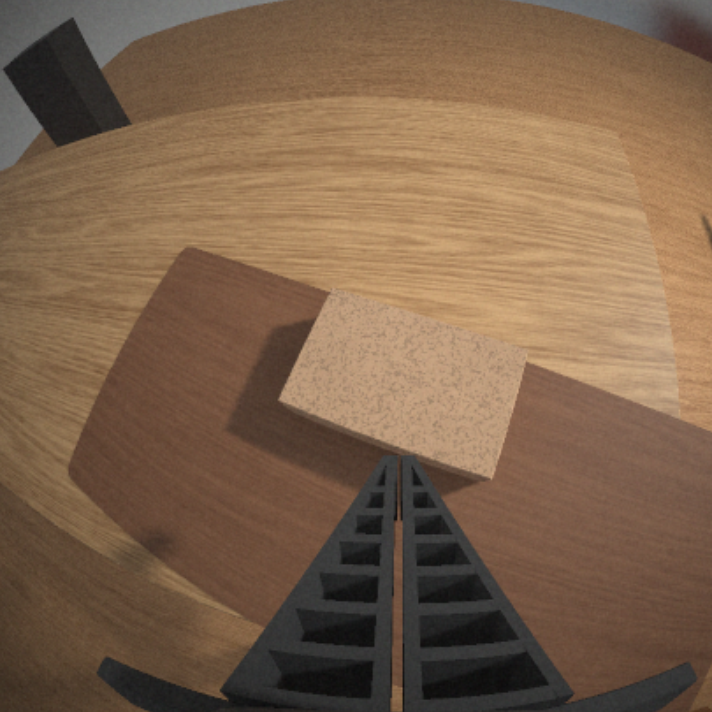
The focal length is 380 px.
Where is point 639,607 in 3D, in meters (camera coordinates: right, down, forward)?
(0.208, 0.199, 0.188)

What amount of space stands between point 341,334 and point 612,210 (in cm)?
31.7

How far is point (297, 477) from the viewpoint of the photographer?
0.269m

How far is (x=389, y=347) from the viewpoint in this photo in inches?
9.94

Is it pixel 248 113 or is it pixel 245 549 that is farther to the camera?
pixel 248 113

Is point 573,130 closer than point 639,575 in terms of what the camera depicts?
No

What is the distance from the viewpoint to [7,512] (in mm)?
1255

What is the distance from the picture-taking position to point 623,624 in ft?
0.611

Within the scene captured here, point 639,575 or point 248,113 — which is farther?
point 248,113

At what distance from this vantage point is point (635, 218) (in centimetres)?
31.0

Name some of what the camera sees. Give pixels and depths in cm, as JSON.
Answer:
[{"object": "box", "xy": [406, 384], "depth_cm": 24.2}]

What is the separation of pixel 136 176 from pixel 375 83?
207.9cm

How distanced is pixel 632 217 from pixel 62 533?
202.6 cm

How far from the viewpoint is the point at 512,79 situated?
1.821 metres

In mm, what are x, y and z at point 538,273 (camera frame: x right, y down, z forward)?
(159, -73, 302)

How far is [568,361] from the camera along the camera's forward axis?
0.270 m

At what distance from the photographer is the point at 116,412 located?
309 millimetres

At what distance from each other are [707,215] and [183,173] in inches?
90.86
